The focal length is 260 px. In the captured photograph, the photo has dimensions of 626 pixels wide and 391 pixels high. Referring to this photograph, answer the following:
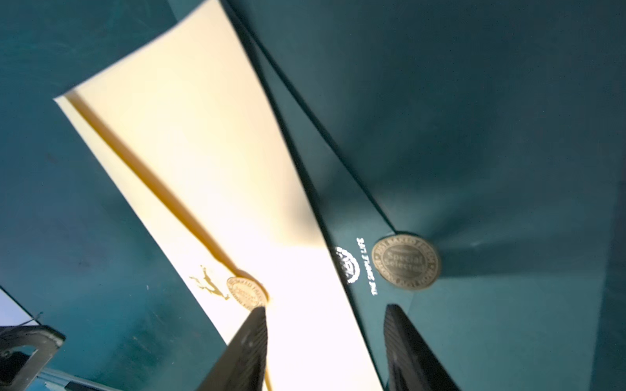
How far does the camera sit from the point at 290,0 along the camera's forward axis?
68mm

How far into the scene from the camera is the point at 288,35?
73 millimetres

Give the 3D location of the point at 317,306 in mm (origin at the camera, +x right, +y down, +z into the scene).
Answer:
(3, 49, 132)

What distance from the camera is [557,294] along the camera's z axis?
3.42 inches

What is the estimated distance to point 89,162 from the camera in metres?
0.139

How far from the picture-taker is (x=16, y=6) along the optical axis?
0.103m

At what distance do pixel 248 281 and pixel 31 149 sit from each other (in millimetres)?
141

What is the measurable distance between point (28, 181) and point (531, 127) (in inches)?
10.22

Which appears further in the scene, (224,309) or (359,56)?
(224,309)

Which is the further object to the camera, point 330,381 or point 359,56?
point 330,381

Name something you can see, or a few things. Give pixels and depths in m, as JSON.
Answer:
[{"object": "green envelope", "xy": [494, 341], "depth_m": 0.107}]

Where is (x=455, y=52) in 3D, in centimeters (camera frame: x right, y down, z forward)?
(3.5, -3.3, 6.2)

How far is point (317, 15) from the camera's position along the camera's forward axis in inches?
2.68

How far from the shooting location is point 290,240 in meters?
0.116

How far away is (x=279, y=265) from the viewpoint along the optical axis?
0.127 meters

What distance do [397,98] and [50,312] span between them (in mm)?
428
